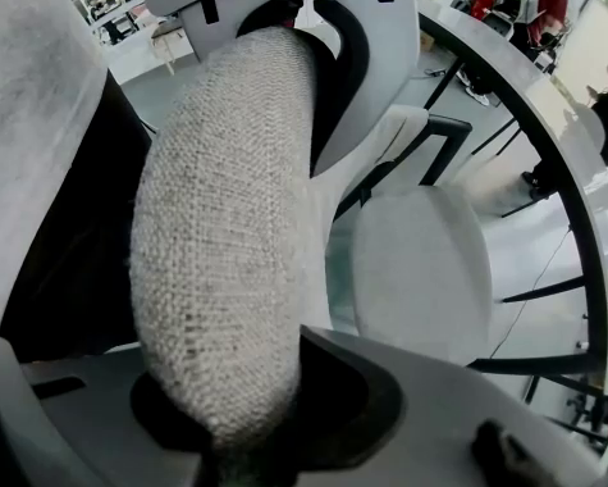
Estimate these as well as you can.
**How much distance separates the camera from pixel 273,288?**
That's 2.9 inches.

**Depth reading at pixel 165,237?**
2.3 inches or so.

**Say the depth of pixel 176,246.**
Depth: 2.3 inches.

**How far is pixel 142,236 from where the picture was taken?**
That's 2.2 inches.

**What's the distance from my viewpoint to pixel 184,271?**
I'd say 2.3 inches.

**Straight-line distance, pixel 202,83 to pixel 218,114?**
I get 0.8 inches.

